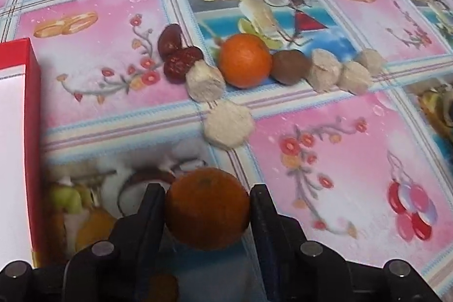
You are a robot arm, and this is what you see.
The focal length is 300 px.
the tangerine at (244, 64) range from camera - 17.1 cm
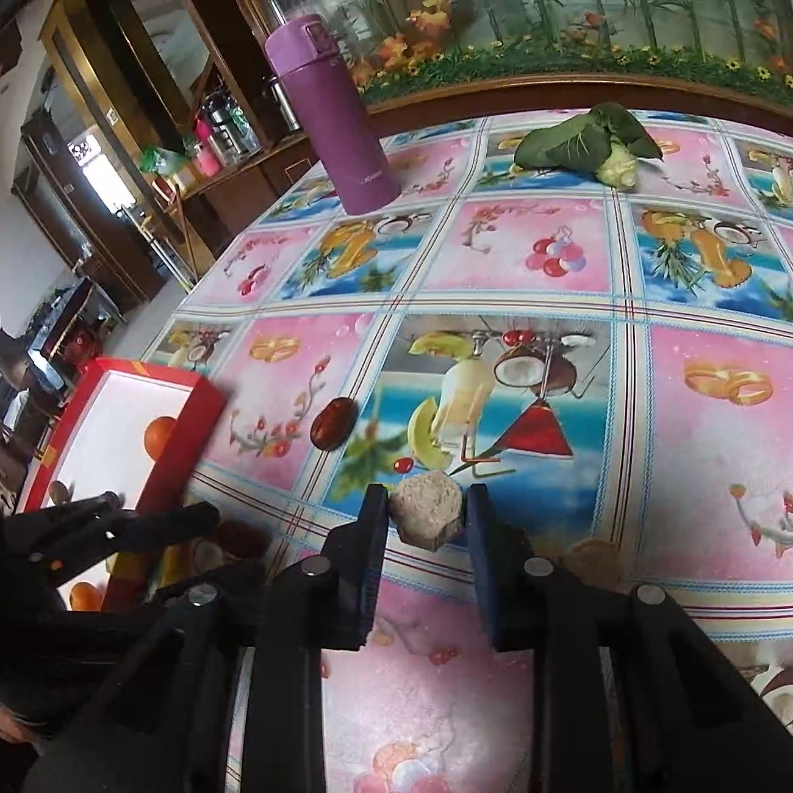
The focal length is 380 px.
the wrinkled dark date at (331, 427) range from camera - 18.9 cm
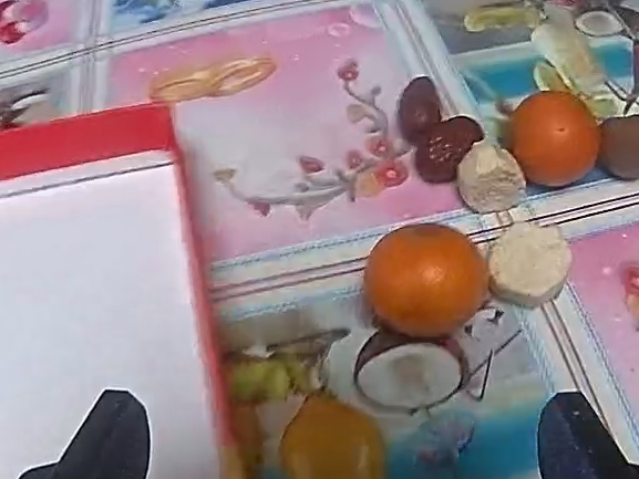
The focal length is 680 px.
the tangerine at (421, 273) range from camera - 18.6 cm
